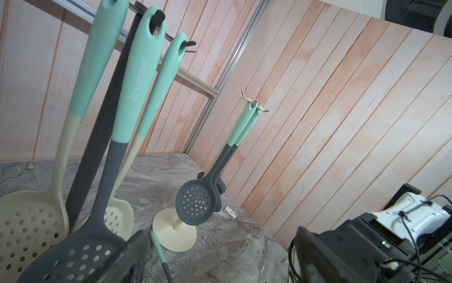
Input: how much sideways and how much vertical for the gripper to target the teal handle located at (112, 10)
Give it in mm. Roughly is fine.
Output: Left 82 mm, up 119 mm
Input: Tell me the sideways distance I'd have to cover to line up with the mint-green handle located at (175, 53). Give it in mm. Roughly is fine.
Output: Left 45 mm
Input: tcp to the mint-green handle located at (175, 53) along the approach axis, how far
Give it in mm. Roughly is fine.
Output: 109 mm
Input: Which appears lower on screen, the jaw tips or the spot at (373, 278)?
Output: The spot at (373, 278)
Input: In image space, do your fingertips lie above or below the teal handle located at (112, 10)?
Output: Below
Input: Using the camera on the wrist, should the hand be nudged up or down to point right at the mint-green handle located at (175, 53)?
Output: Up
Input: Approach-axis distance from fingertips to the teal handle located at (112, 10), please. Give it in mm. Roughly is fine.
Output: 86 mm
